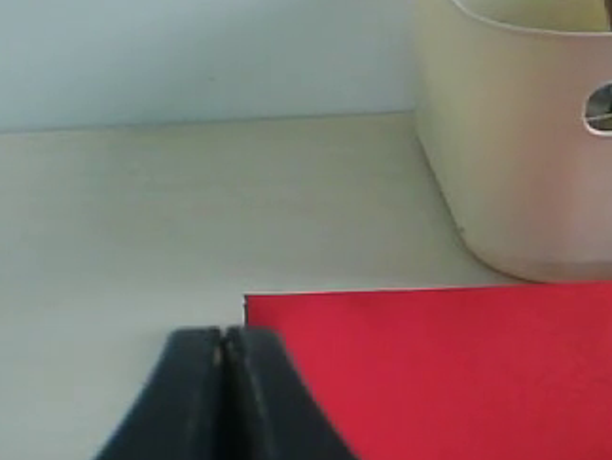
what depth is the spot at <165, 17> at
~62.8 cm
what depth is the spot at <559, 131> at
~45.3 cm
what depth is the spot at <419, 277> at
~50.5 cm
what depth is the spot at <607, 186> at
~47.0 cm
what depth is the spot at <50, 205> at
~57.3 cm
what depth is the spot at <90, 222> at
~55.5 cm
